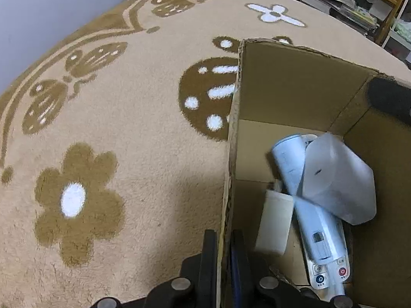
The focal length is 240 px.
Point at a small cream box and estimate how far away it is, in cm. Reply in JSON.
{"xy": [275, 223], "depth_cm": 17.2}
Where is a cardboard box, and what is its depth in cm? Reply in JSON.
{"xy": [302, 86], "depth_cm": 19.1}
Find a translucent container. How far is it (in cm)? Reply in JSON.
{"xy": [337, 179], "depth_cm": 15.8}
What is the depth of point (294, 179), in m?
0.200
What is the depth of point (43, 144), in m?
0.230
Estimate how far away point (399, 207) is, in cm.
15.3
